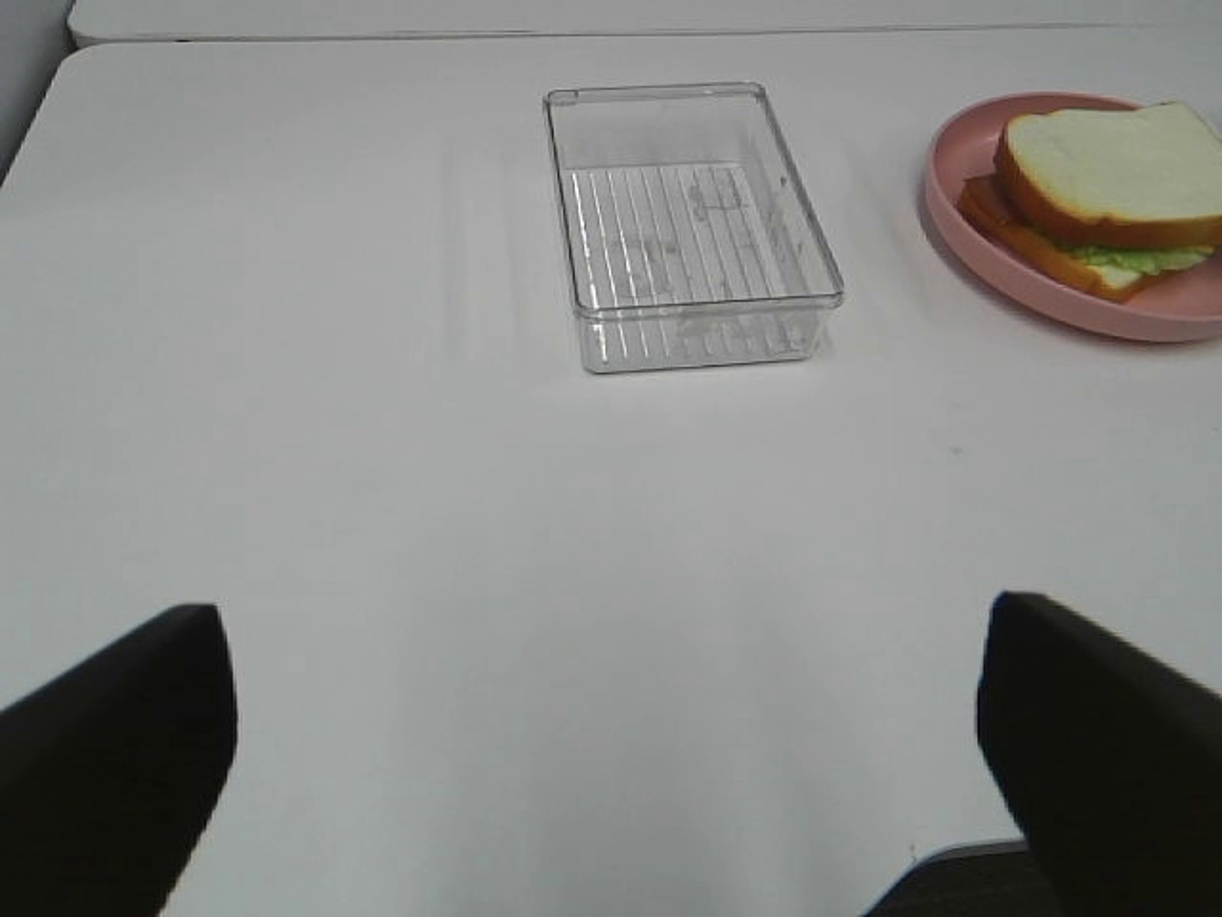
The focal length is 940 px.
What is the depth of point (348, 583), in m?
0.402
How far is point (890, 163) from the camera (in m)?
0.610
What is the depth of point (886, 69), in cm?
68.0
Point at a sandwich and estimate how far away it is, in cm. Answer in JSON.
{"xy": [1108, 190], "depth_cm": 50.7}
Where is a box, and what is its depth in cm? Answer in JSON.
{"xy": [688, 220], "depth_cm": 56.5}
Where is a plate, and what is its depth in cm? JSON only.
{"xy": [1032, 268], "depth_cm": 53.8}
